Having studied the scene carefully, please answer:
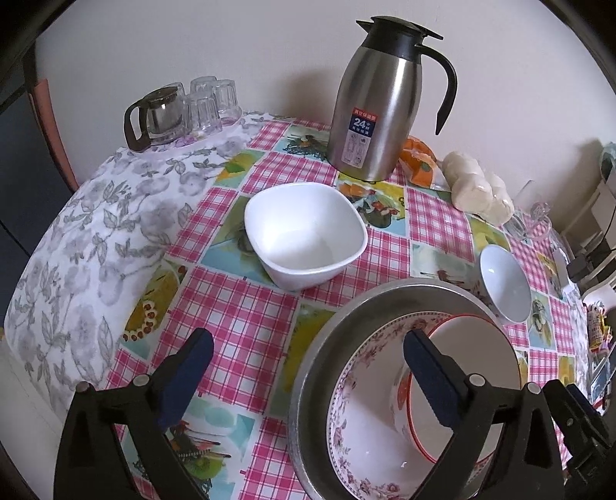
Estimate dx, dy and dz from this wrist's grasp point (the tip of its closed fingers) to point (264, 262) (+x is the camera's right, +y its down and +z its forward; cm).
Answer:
(-3.4, -3.6, 5.9)

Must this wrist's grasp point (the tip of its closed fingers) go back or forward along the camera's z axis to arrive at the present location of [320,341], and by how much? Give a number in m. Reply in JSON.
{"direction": "forward", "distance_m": 0.034}

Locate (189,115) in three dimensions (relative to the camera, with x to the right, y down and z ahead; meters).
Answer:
(-0.217, -0.276, 0.333)

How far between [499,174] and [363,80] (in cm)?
47.2

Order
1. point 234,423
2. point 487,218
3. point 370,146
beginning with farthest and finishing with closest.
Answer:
point 487,218 > point 370,146 > point 234,423

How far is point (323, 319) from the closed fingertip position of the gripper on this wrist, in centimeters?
10.6

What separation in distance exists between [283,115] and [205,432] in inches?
23.61

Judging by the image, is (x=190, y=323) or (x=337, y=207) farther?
(x=337, y=207)

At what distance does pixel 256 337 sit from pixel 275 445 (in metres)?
0.107

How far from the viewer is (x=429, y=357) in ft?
0.270

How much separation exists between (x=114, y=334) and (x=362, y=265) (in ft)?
0.985

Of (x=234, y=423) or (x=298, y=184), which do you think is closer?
(x=234, y=423)

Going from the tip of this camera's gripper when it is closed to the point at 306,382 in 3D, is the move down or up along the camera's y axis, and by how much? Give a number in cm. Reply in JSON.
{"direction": "down", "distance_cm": 4.7}

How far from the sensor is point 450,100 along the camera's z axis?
0.734ft

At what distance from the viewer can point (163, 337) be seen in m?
0.198

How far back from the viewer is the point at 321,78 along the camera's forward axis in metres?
0.396

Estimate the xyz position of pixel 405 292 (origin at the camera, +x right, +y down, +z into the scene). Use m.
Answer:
(0.088, 0.025, 0.196)

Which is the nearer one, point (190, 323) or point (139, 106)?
point (190, 323)

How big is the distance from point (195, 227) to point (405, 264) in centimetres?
27.0

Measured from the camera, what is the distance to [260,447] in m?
0.159

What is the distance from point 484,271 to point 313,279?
0.798 feet

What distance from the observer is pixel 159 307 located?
21.4cm

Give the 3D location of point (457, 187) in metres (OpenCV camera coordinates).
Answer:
(0.261, -0.133, 0.335)

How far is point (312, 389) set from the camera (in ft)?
0.487

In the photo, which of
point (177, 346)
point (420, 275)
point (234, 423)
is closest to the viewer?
point (234, 423)

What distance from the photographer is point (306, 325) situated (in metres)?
0.227

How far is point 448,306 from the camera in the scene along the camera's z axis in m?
0.192
